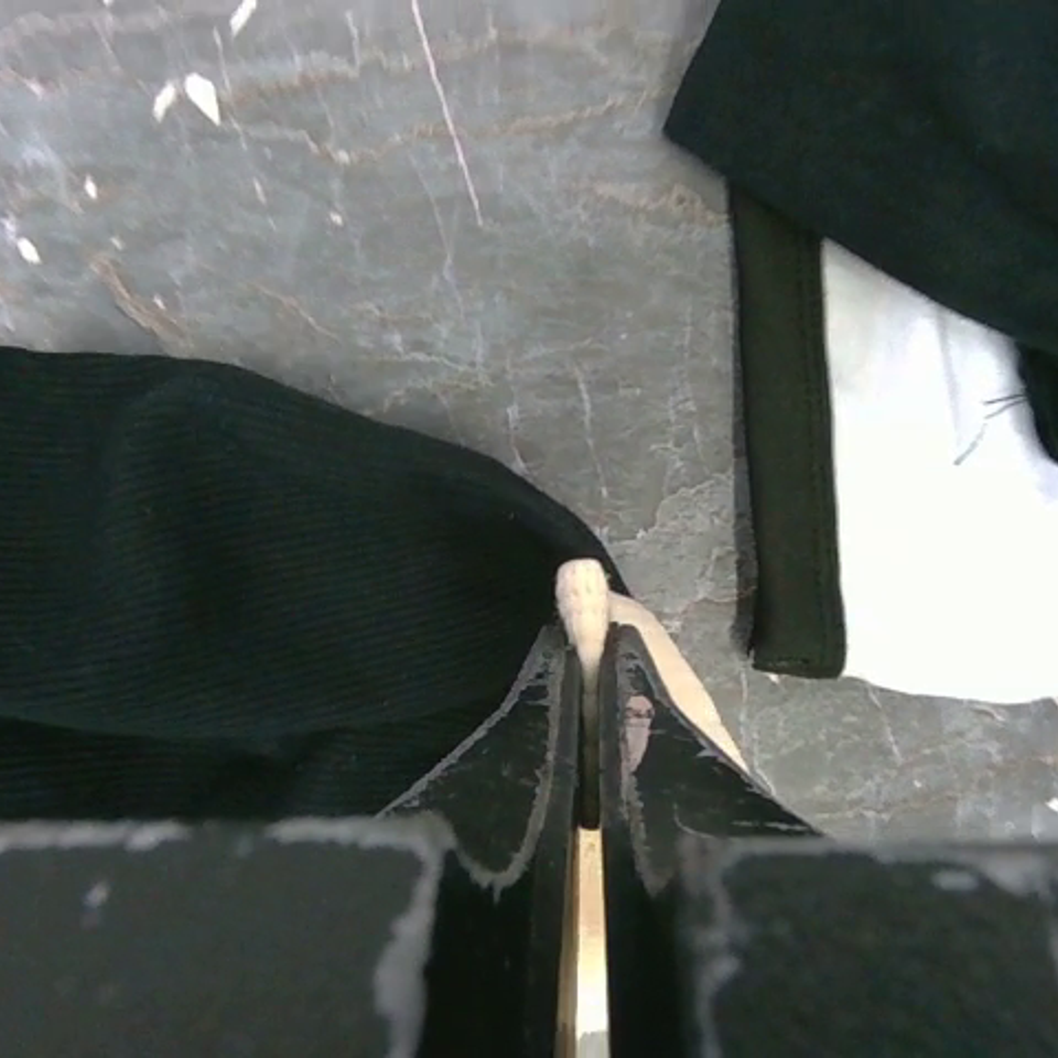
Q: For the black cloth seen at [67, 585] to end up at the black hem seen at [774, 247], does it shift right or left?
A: right
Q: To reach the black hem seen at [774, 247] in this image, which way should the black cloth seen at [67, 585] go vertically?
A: up
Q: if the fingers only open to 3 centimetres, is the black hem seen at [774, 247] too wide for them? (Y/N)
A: N
